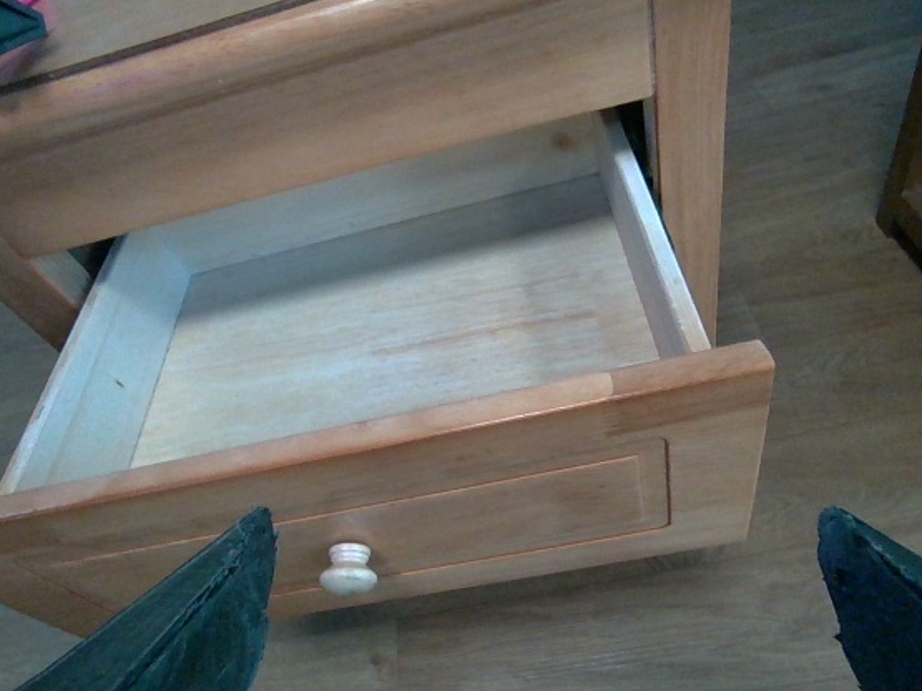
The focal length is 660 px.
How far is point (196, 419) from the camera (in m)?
0.42
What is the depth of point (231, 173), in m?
0.36
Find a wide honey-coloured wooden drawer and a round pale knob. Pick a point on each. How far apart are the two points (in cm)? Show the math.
Wide honey-coloured wooden drawer: at (495, 495), depth ≈ 27.0 cm
Round pale knob: at (344, 568), depth ≈ 28.3 cm
Offset in the image plane ≈ 7.3 cm
Depth offset = 28.3 − 27.0 = 1.3 cm
Total distance = √(offset in the image plane² + depth offset²) = √(7.3² + 1.3²) = 7.4 cm
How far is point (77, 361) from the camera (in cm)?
37.9
